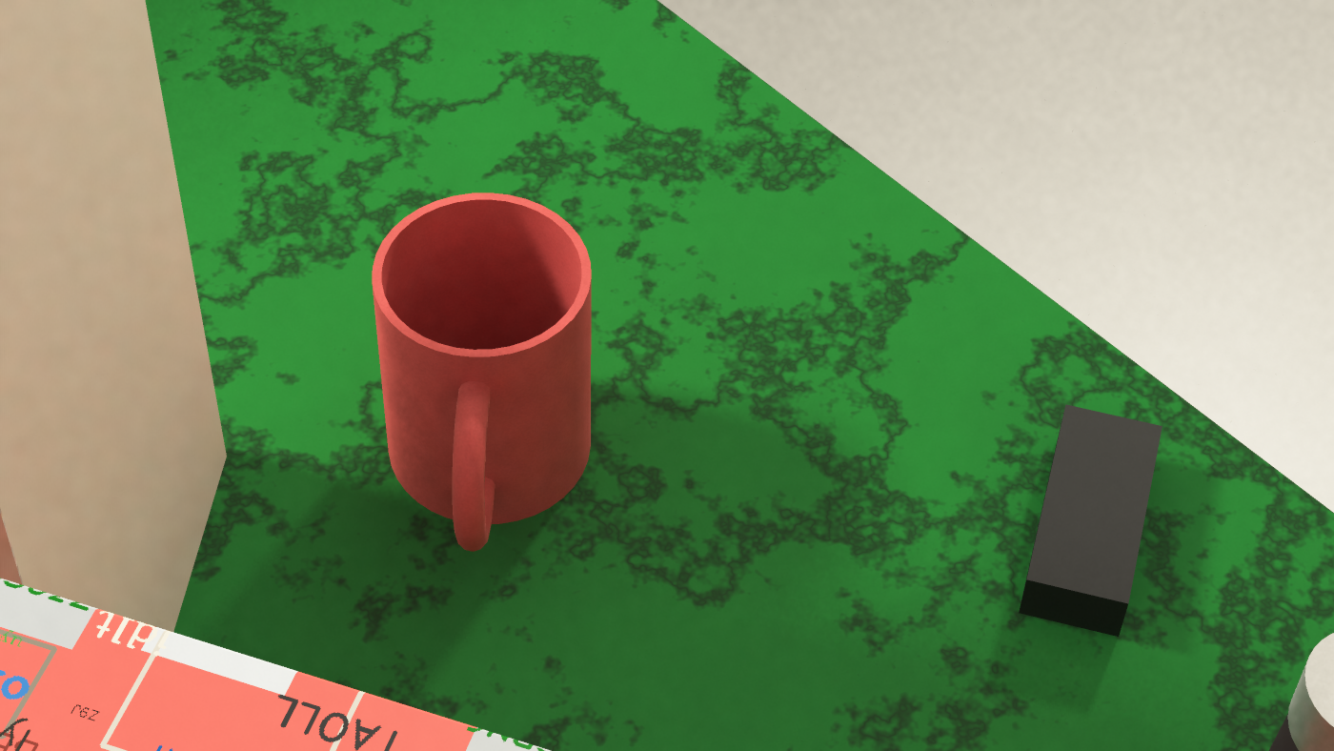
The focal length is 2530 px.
A string stretched from the block at (1091, 520) to the mug at (488, 395) would measure 20.3 cm.
Relative to the camera, the block at (1091, 520) sits at a depth of 82.7 cm.
The camera is separated from the mug at (488, 395) by 78.4 cm.
